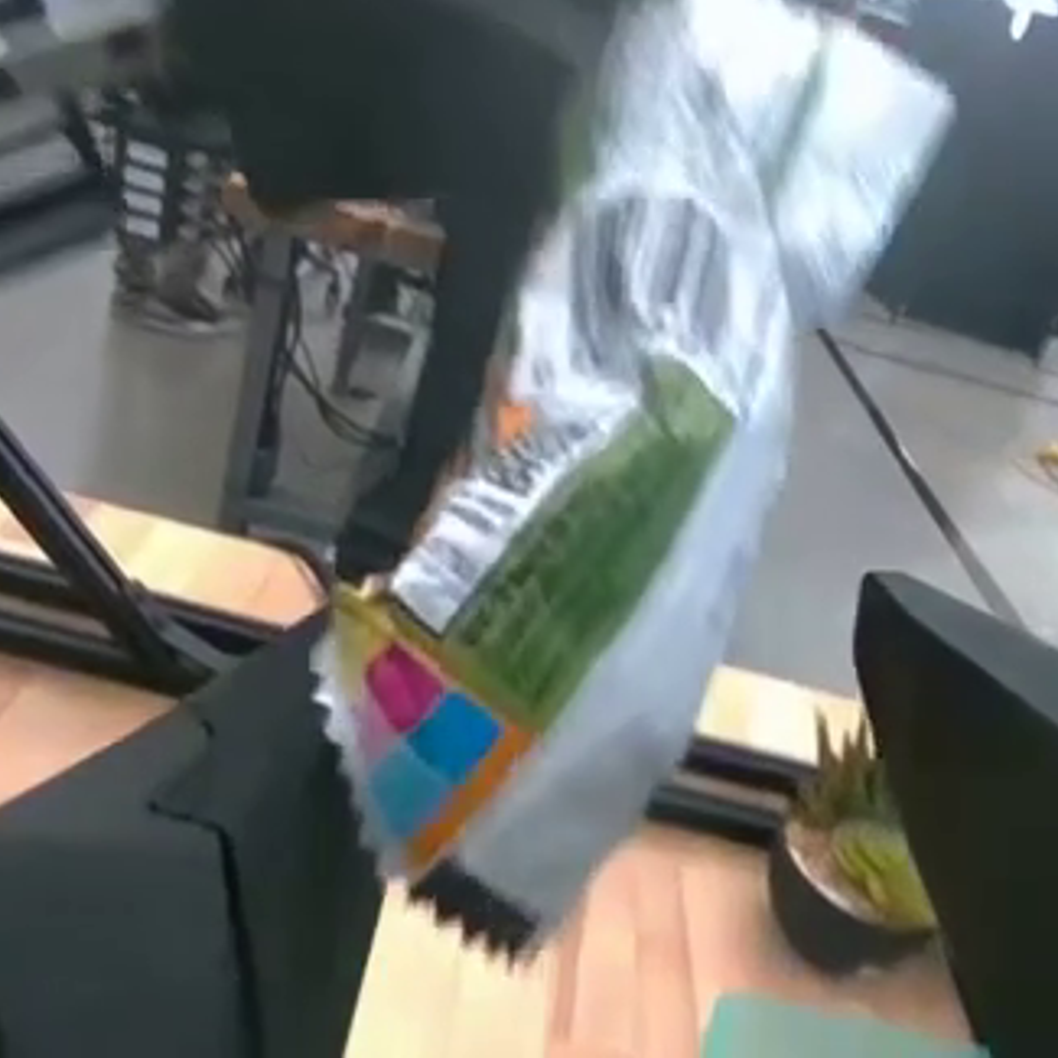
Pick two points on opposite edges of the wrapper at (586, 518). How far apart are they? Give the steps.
Physical size ≈ 9.0 cm
Edges: (409, 881), (831, 18)
Apparent size = √((831 − 409)² + (881 − 18)²) = 961 px
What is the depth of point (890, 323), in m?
5.26
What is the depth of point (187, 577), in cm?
74.5
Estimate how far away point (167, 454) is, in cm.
258.6
